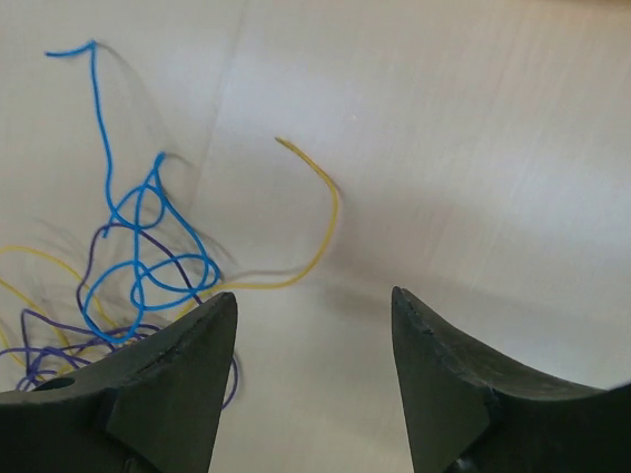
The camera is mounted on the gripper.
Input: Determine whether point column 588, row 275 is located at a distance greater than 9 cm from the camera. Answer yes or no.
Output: Yes
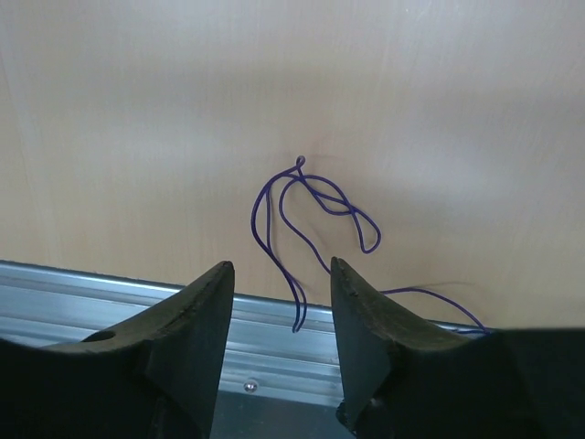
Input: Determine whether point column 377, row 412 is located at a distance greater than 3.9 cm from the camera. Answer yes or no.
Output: Yes
